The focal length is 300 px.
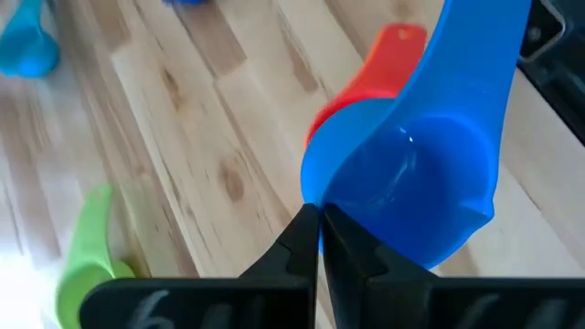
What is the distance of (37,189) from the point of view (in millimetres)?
322

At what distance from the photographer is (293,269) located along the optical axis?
61mm

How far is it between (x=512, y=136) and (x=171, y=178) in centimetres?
29.4

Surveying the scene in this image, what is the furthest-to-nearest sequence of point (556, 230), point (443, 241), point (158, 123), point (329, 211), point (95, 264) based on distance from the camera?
point (158, 123), point (95, 264), point (556, 230), point (443, 241), point (329, 211)

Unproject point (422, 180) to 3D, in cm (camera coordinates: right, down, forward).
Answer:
(5.6, 0.6, 13.0)

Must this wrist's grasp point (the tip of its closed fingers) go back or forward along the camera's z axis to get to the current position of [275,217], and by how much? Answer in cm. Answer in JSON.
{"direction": "forward", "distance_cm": 14.7}

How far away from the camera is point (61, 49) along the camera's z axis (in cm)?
34.6

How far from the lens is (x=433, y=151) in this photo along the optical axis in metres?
0.12

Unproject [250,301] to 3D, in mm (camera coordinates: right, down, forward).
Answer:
(-5, 16, 35)

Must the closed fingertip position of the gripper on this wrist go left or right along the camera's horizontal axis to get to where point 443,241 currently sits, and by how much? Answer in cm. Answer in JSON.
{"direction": "right", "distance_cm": 5.3}

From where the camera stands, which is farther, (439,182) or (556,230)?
(556,230)

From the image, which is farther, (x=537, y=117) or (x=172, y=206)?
(x=172, y=206)

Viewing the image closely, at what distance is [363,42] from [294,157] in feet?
0.39

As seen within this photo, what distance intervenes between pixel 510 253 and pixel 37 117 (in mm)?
488

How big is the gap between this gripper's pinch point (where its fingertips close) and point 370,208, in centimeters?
3.0

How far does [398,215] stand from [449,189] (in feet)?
0.08

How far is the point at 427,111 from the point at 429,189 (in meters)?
0.04

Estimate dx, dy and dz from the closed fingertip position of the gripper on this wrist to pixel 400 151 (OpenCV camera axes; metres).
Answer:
(0.036, -0.026, 0.018)

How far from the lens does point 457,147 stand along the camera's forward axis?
11.9 centimetres

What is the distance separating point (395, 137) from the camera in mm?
125

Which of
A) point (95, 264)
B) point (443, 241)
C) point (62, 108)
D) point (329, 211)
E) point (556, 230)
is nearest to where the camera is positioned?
point (329, 211)

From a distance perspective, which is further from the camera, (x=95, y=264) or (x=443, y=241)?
(x=95, y=264)

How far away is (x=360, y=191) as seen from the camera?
0.411 ft

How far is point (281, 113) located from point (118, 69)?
19.8cm

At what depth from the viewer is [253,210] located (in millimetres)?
262

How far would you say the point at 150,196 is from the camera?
288 millimetres

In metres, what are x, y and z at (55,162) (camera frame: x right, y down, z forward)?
(-0.264, -0.005, 0.322)
